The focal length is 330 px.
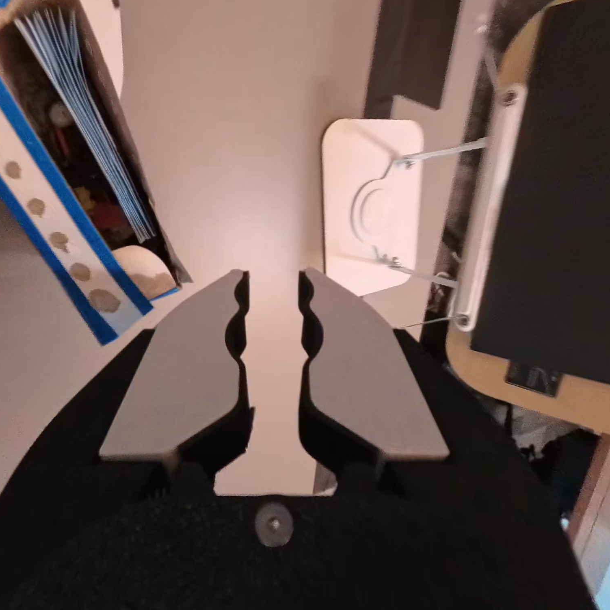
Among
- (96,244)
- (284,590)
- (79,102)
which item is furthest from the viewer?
(79,102)

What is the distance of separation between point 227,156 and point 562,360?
36.4 centimetres

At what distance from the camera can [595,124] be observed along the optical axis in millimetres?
266

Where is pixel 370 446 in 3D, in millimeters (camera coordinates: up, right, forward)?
(-28, 12, 67)

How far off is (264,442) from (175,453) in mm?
432

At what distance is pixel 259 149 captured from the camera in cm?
34.5

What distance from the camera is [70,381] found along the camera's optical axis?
30.1 centimetres

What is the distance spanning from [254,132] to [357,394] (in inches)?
13.26

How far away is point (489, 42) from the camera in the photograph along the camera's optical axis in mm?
1481

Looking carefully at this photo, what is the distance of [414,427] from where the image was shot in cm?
7.1

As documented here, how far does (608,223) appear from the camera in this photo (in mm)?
275

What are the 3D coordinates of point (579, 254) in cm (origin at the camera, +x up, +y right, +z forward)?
(4.1, 21.7, 28.7)

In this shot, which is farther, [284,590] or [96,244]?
[96,244]

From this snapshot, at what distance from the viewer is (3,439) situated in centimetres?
28.1

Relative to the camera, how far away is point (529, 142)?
11.27 inches

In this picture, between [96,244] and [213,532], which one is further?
[96,244]

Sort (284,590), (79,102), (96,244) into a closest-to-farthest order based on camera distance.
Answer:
(284,590), (96,244), (79,102)

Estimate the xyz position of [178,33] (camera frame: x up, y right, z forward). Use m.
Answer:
(0.243, -0.116, 0.275)

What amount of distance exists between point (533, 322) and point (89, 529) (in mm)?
353

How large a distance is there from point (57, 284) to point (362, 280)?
365 millimetres

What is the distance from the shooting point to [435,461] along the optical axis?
0.066 metres

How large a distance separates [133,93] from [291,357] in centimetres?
34.1
